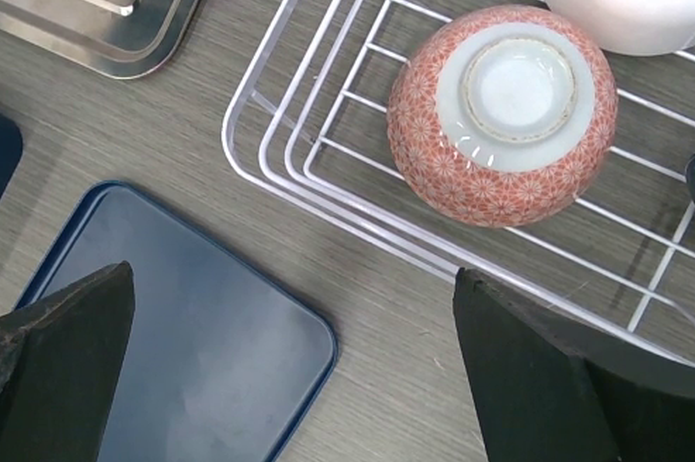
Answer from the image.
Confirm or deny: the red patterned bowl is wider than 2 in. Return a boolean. true
